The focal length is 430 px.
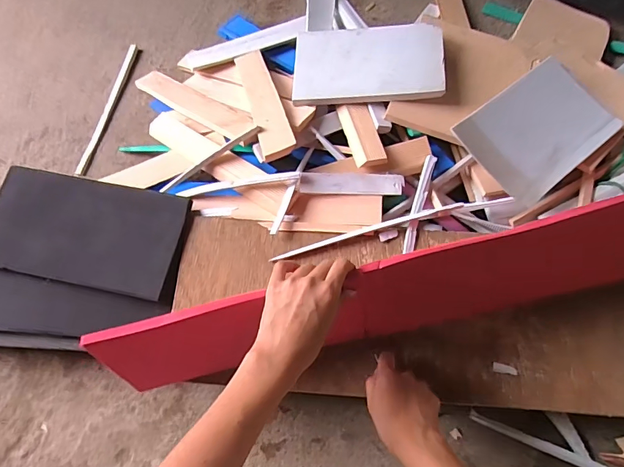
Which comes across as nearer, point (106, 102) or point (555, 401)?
point (555, 401)

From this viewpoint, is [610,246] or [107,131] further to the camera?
[107,131]

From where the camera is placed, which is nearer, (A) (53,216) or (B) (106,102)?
(A) (53,216)

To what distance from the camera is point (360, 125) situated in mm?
637

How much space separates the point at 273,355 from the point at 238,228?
27.4 centimetres

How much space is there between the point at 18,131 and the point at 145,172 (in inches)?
10.75

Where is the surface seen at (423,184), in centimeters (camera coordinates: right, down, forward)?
(16.1, -7.1, 61.7)

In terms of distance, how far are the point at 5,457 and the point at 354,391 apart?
47.0cm

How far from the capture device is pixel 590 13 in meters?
0.80

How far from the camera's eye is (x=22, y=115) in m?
0.77

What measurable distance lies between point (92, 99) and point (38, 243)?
0.33 meters

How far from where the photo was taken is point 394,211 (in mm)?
626

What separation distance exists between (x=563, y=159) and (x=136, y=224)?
0.61 meters

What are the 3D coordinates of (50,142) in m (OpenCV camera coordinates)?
(-0.458, -0.159, 0.751)

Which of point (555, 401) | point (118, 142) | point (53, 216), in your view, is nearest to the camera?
point (555, 401)

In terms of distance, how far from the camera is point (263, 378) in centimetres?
34.7

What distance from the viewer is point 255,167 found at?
64.3cm

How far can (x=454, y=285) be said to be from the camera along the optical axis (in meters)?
0.55

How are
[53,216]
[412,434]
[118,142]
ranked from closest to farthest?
[412,434], [53,216], [118,142]

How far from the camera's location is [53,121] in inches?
30.19

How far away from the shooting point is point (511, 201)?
1.930 ft

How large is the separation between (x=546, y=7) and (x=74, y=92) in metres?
0.89

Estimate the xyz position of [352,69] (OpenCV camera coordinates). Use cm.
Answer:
(6.3, -25.5, 66.6)
